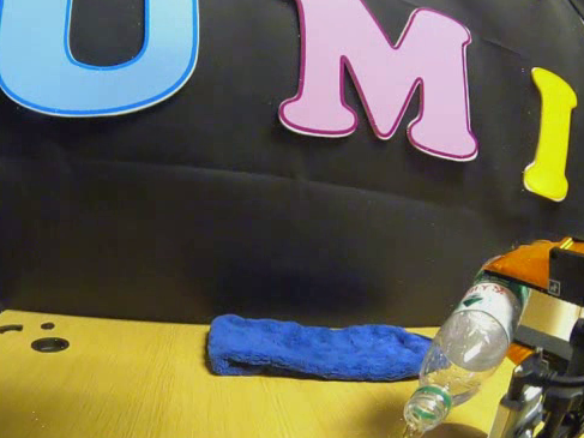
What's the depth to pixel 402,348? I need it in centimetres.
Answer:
54.5 centimetres
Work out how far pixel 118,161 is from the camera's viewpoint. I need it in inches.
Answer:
19.1 inches
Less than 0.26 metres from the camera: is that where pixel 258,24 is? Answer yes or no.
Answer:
No
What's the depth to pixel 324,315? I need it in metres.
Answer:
0.633 metres
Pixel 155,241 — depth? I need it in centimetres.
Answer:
53.7 centimetres
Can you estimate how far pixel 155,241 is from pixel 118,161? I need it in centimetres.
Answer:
14.4 centimetres
